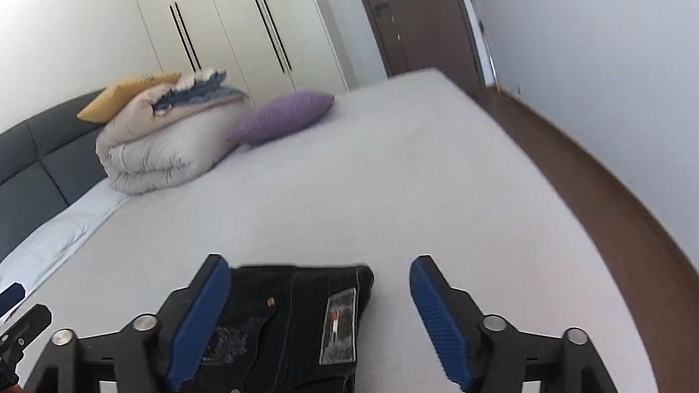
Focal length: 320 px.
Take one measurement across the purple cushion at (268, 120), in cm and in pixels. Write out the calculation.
True span ≈ 46.7 cm
Opposite edges: (231, 133), (334, 99)
Apparent span = √((334 − 231)² + (133 − 99)²) = 108 px
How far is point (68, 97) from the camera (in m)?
1.54
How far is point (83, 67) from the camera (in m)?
1.66
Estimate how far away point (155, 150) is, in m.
1.22
